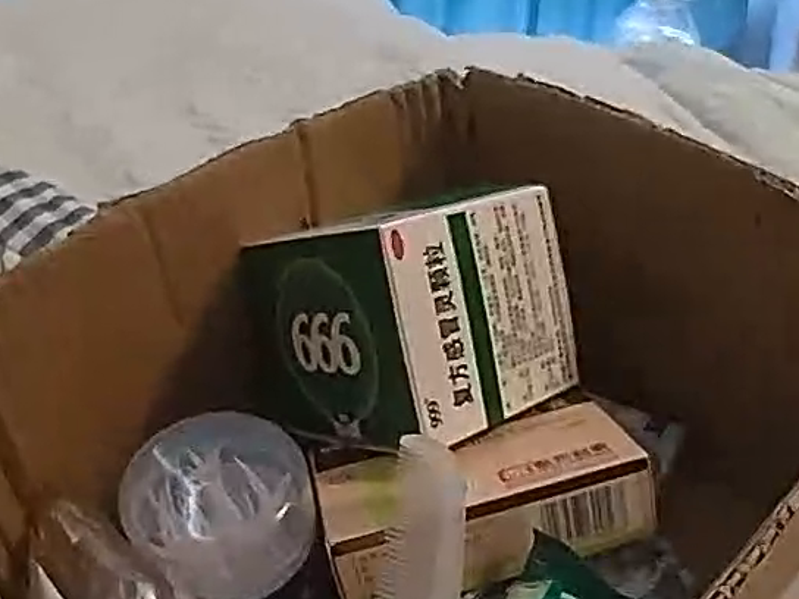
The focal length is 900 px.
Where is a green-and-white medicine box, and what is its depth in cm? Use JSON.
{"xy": [431, 320], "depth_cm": 29.4}
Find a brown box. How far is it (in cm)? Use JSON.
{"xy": [740, 307], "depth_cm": 33.0}
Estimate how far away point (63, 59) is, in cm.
63.4
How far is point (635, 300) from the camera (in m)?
0.36
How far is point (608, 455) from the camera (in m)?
0.30
